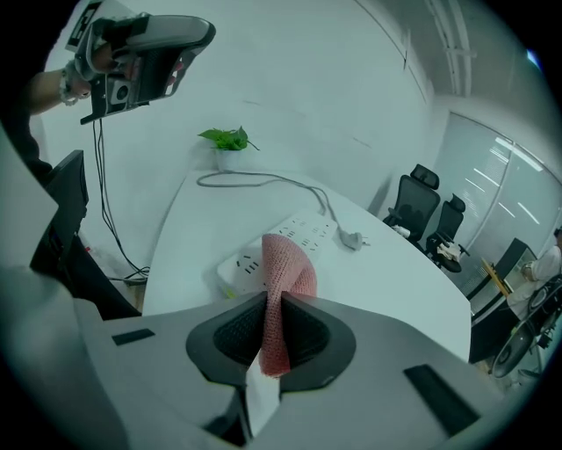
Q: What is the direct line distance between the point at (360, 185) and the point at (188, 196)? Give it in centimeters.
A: 131.6 centimeters
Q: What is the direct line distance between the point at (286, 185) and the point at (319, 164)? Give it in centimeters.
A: 42.5 centimeters
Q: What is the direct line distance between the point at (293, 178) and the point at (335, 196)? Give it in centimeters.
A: 21.4 centimeters
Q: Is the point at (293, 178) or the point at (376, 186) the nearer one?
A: the point at (293, 178)
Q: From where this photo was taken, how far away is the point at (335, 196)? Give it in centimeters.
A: 51.7 centimeters
